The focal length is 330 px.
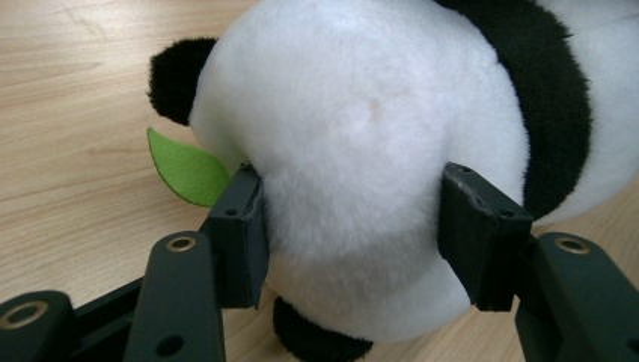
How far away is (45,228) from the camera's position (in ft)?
0.434

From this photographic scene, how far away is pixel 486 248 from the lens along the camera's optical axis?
68mm

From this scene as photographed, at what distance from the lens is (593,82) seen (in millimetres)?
118

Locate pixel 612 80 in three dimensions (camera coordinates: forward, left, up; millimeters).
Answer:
(118, -107, 36)

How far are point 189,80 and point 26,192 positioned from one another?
9.2 cm

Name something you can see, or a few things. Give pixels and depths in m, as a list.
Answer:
- small green felt leaf (187,166): 0.123 m
- black ear (175,77): 0.112 m

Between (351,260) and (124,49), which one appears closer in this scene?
(351,260)

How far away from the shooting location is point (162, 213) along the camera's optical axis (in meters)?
0.152

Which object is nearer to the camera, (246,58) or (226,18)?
(246,58)

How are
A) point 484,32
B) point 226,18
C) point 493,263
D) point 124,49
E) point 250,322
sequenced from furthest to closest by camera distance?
point 226,18, point 124,49, point 250,322, point 484,32, point 493,263

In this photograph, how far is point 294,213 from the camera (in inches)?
3.38

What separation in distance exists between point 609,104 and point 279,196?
124 mm

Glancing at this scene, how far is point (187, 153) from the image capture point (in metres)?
0.124

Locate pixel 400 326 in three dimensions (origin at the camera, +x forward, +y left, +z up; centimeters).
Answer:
(9.4, -2.4, -4.2)

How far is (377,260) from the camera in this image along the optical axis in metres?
0.084

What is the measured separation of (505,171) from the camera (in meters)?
0.102

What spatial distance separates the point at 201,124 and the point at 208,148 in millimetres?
12

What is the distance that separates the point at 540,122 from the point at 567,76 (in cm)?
2.1
